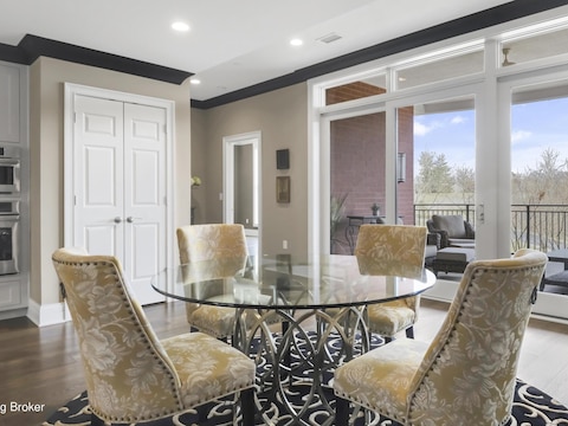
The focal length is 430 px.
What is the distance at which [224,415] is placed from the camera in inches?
82.0

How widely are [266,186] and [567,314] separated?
3.78m

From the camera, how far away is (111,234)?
422 centimetres

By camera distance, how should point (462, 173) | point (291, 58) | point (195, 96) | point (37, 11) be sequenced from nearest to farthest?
point (37, 11), point (462, 173), point (291, 58), point (195, 96)

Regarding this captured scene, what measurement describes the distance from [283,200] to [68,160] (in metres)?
2.56

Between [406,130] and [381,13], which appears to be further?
[406,130]

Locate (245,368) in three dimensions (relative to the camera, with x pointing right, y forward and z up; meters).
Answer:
(-0.14, 1.64, -0.58)

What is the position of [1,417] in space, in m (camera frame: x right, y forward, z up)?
(-1.35, 2.18, -0.98)

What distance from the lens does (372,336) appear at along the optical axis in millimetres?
3173

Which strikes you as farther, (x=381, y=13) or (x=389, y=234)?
(x=381, y=13)

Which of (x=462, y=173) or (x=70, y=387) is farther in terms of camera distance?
(x=462, y=173)

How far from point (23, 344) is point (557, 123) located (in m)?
4.49

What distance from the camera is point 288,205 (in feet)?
18.5

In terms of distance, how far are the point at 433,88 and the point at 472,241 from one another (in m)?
1.53

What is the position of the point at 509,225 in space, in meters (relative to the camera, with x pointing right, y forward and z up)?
(1.97, 3.67, -0.11)

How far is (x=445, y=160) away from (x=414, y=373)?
10.3ft

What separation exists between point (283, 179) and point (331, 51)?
1.72 m

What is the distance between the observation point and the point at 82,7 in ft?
10.5

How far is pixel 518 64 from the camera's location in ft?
11.6

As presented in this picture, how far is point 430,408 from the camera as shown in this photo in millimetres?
1272

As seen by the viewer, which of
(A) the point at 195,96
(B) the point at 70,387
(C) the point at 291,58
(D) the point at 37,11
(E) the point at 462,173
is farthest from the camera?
(A) the point at 195,96

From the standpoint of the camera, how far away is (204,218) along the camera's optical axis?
23.4ft

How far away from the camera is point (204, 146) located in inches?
278
